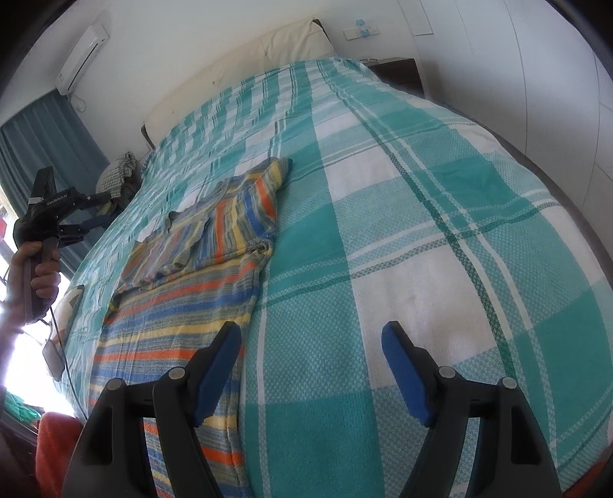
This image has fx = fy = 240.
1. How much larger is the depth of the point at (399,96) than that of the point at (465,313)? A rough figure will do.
10 inches
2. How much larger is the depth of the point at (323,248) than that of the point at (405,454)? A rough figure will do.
4 inches
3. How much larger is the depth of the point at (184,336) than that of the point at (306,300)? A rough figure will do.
1 inch
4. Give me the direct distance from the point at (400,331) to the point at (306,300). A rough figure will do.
3 inches
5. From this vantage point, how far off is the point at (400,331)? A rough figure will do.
4 inches
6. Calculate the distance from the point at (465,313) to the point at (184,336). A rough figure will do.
9 inches
